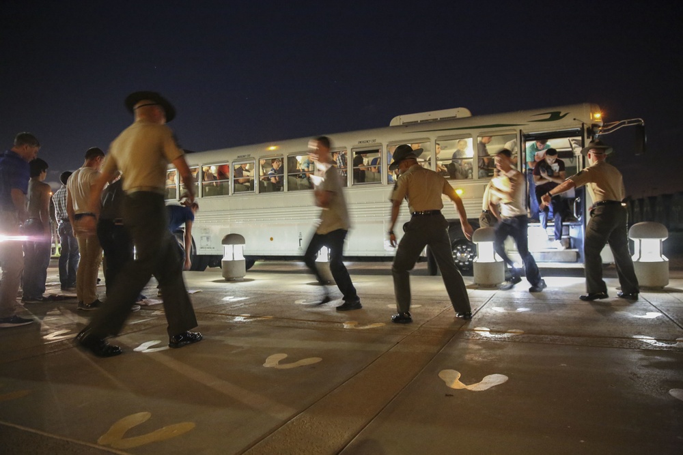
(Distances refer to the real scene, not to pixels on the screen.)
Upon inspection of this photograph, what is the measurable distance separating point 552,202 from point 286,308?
248 inches

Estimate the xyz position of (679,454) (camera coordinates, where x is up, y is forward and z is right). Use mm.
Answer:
(-893, 1771, 1326)

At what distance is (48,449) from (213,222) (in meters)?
10.4

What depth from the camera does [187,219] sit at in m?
5.97

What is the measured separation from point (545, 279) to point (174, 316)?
6.80 m

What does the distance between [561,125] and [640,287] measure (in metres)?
3.70

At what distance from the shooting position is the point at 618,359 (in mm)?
3049

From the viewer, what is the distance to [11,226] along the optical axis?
4.75 metres

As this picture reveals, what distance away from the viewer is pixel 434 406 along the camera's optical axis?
92.0 inches

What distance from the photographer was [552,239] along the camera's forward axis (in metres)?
9.16

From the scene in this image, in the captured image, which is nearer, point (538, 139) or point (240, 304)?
point (240, 304)

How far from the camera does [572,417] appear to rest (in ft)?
7.11

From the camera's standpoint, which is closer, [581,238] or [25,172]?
[25,172]

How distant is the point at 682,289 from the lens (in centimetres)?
639

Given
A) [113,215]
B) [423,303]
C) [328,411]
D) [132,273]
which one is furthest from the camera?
[423,303]

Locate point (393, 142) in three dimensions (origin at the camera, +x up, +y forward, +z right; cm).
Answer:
(187, 999, 114)

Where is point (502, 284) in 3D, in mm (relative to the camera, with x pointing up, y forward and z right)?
(-941, 7402, 2638)

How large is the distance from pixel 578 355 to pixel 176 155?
3278 mm

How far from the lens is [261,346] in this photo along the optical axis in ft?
12.0

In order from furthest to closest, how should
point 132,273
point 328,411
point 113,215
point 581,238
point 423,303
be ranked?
point 581,238
point 423,303
point 113,215
point 132,273
point 328,411

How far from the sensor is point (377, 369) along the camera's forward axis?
9.74 feet

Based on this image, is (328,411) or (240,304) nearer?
(328,411)

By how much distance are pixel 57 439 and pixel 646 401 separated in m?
2.87
